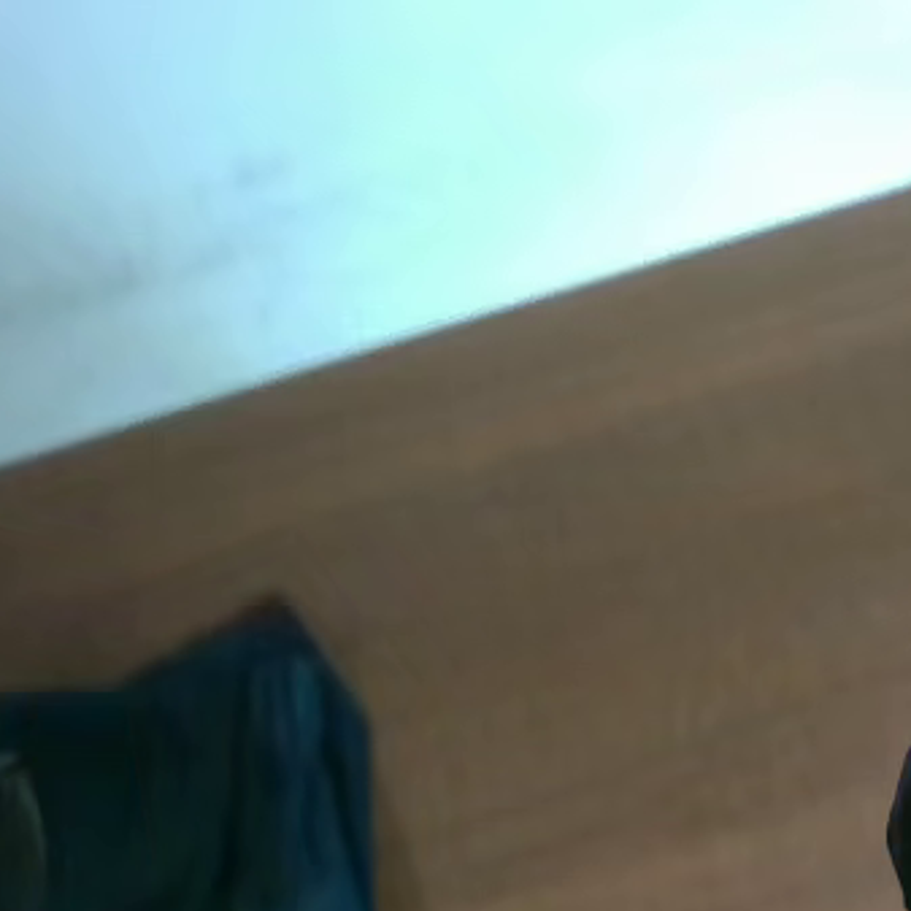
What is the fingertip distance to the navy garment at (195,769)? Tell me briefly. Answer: Something like 39.4 cm.
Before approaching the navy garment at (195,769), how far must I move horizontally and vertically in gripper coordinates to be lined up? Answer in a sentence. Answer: The gripper should go 14.2 cm to the left and 25.3 cm down.
